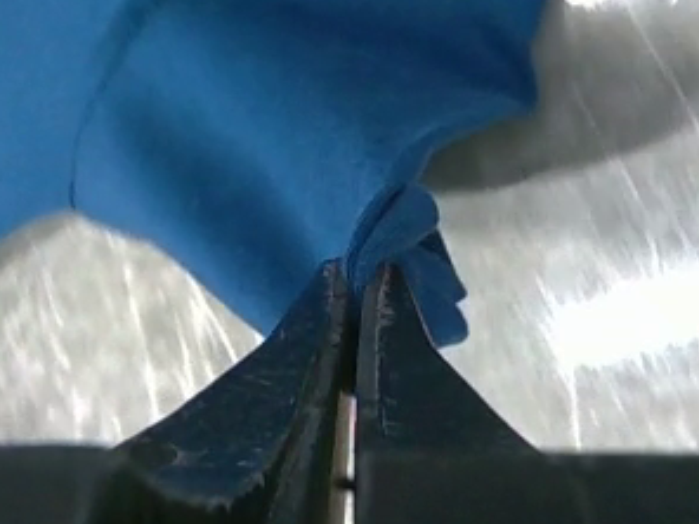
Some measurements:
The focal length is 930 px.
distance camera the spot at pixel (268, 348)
The range from the camera to the spot at pixel (268, 348) is 11 centimeters.

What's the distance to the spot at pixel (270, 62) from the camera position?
Seen from the camera, the spot at pixel (270, 62) lies at a depth of 25 centimeters.

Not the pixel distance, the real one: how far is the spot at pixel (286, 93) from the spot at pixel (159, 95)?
A string stretched from the spot at pixel (286, 93) to the spot at pixel (159, 95) would measure 6 centimeters.

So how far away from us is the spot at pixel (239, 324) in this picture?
The range from the camera to the spot at pixel (239, 324) is 34 centimeters.

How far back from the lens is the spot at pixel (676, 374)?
The estimated depth of the spot at pixel (676, 374) from the camera is 22 centimeters.

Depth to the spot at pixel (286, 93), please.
The camera's distance to the spot at pixel (286, 93) comes out to 25 centimeters.

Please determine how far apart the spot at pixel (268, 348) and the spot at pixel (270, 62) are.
The Euclidean distance from the spot at pixel (268, 348) to the spot at pixel (270, 62) measures 16 centimeters.

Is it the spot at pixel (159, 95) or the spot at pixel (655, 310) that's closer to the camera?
Out of the spot at pixel (159, 95) and the spot at pixel (655, 310), closest to the camera is the spot at pixel (655, 310).

